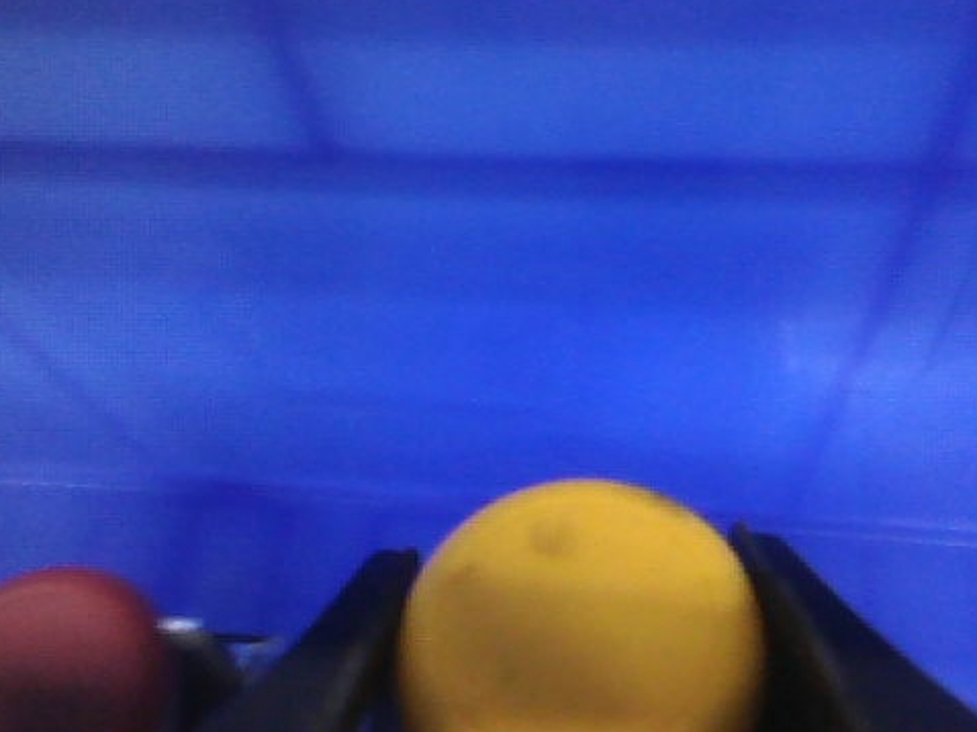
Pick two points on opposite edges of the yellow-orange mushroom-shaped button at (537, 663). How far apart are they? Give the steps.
Actual size ≈ 3.4 cm
Endpoints: (399, 663), (763, 663)
Size in the image = 763 - 399 = 364 px
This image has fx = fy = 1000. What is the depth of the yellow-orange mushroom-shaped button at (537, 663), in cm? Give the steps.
Depth = focal length × actual size / size in the image = 1000 × 3.4 / 364 = 9.3 cm
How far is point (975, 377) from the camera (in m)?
0.175
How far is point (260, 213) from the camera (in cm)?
14.8
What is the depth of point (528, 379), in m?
0.188
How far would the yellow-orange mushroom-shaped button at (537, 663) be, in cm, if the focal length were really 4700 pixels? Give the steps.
Depth = focal length × actual size / size in the image = 4700 × 3.4 / 364 = 43.9 cm
